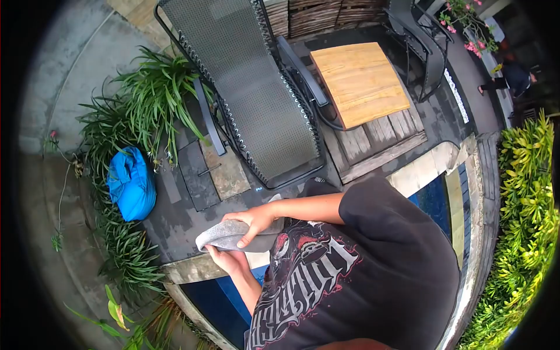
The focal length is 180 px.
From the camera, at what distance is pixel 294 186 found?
1441mm

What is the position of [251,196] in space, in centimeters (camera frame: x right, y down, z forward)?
(-32.5, 23.5, 143.9)

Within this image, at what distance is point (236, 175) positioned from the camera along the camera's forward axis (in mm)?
1507

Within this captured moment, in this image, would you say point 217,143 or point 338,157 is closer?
point 217,143

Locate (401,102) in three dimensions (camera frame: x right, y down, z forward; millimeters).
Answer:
(701, -409, 927)

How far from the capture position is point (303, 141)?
1.134 metres

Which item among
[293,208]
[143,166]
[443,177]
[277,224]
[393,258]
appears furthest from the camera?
[443,177]

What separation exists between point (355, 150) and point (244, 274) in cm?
133.6

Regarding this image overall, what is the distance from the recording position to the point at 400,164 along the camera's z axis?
1443 mm

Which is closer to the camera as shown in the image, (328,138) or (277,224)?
(277,224)

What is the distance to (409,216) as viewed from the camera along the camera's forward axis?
0.567 ft

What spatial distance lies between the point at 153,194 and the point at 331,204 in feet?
5.898

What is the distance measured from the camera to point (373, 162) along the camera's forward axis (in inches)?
55.28

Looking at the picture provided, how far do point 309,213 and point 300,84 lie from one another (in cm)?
93.4

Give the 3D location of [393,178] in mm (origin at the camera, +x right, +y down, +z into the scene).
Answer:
(929, 103, 1437)

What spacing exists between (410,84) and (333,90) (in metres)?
1.235

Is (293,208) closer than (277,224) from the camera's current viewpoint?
Yes

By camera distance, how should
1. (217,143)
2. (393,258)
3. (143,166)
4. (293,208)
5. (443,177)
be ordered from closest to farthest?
(393,258), (293,208), (217,143), (143,166), (443,177)

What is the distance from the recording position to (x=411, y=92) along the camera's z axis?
4.697ft

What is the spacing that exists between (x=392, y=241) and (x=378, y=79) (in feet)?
3.544

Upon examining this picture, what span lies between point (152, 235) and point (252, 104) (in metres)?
1.780

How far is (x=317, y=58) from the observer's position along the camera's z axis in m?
0.917

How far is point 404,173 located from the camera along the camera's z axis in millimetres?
1448
